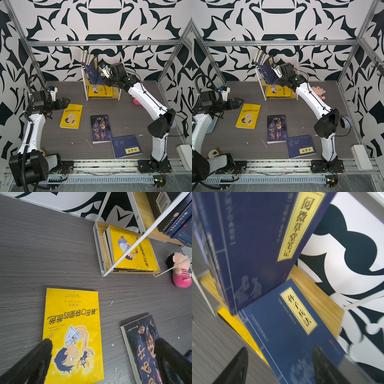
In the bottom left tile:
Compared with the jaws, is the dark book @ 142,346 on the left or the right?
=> right
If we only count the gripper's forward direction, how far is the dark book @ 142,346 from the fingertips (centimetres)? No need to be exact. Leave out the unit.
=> 16
